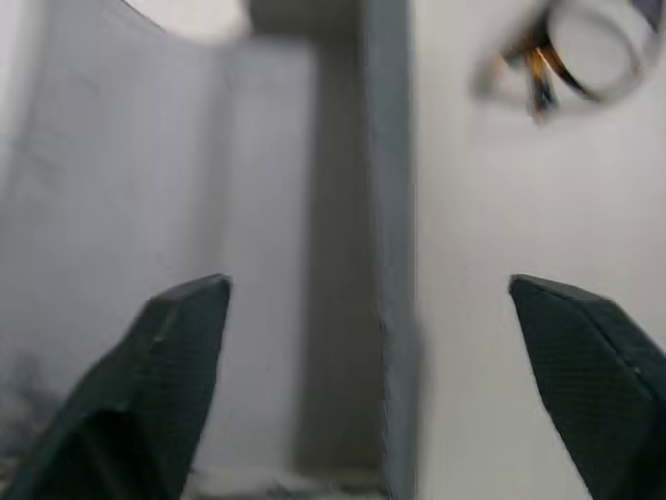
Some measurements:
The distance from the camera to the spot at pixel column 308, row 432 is 12.3 cm.
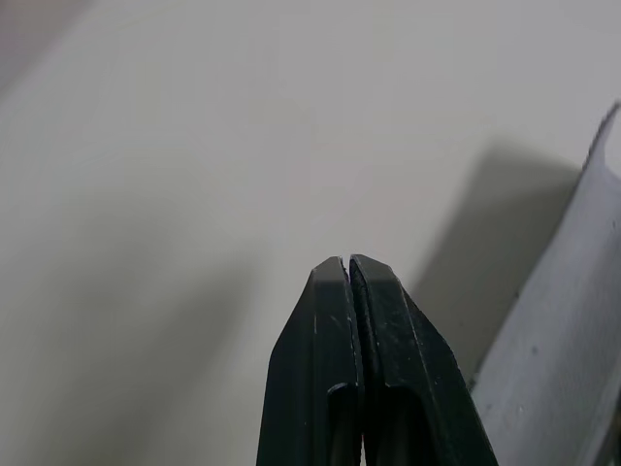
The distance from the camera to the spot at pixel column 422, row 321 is 7.0 cm.
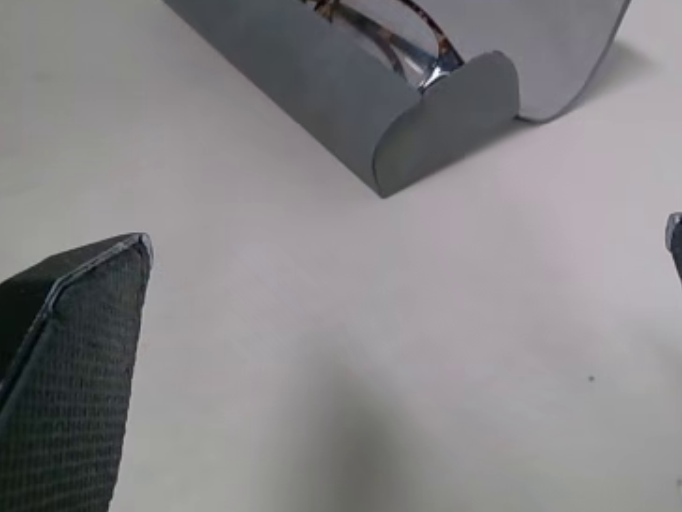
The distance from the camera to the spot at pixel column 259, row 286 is 19.2 cm.
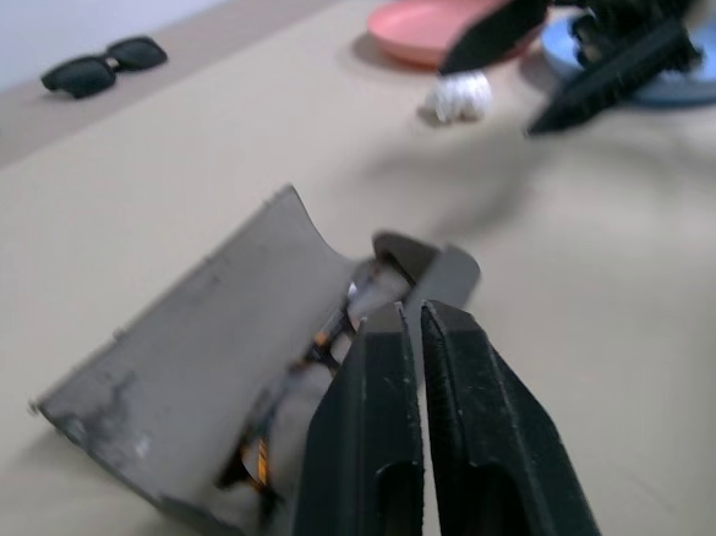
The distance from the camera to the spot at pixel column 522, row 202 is 29.5 cm.
